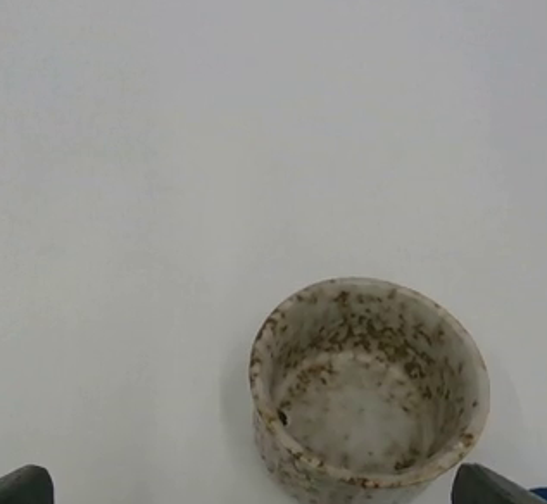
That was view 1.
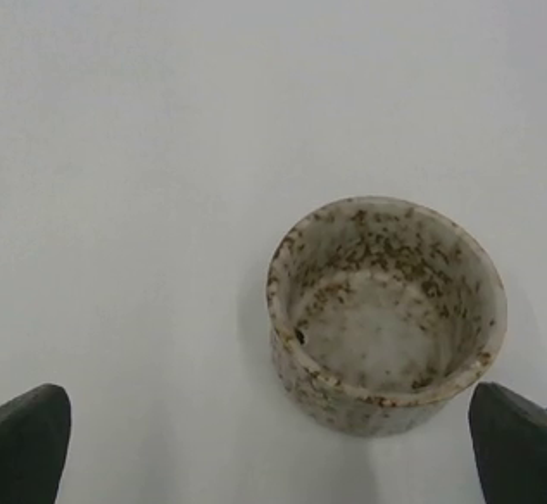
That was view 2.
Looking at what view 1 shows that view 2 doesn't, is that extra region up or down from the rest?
Up
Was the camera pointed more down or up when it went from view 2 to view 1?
Up
